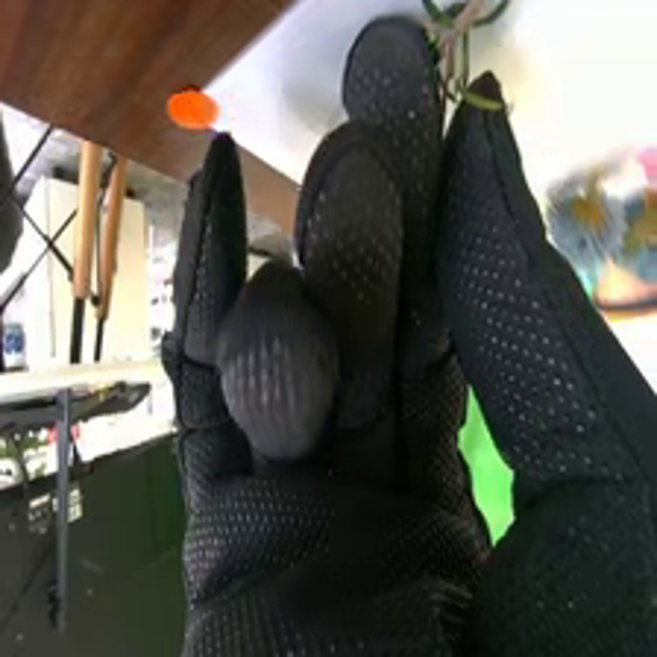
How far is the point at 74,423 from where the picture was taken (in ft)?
1.988

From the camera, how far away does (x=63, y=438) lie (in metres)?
0.588

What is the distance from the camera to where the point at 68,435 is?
0.596 metres
